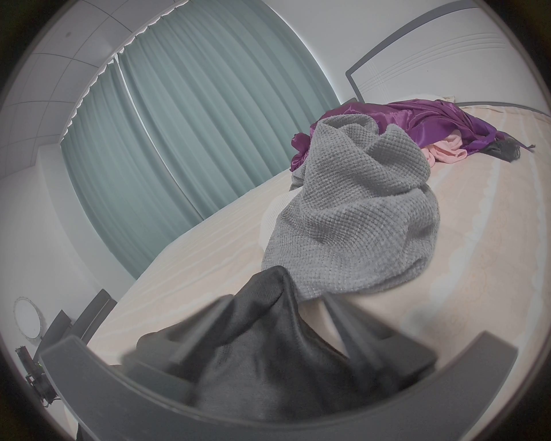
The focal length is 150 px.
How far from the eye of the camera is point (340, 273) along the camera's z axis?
0.08 metres

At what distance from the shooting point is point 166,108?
962mm

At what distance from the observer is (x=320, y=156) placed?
0.352 feet

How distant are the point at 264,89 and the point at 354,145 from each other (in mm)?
1421

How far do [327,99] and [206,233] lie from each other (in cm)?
152.7

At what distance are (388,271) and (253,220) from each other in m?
0.33

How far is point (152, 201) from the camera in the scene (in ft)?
4.17

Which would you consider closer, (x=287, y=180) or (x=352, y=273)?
(x=352, y=273)

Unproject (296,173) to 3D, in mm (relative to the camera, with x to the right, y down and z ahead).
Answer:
(38, -82, 252)

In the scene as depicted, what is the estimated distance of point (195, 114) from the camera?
1.03 meters

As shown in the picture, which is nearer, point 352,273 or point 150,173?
point 352,273

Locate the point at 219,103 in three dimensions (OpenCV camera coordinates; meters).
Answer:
(-0.477, -1.004, 1.022)

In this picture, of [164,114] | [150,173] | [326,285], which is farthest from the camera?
[150,173]

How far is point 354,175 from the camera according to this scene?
3.78 inches

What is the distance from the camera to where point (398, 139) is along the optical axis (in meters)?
0.08

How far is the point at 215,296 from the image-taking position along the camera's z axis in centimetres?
18.5

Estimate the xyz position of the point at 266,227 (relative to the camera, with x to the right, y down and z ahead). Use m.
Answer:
(-0.012, 0.009, 0.212)

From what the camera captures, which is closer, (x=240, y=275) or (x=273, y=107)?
(x=240, y=275)

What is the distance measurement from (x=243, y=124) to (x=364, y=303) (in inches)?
54.91

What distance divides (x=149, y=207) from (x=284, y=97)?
1717 millimetres

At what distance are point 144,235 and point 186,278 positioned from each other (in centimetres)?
173.7

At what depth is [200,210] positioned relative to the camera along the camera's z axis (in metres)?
1.36

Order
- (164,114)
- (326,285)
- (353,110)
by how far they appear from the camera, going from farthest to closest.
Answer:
(164,114) → (353,110) → (326,285)
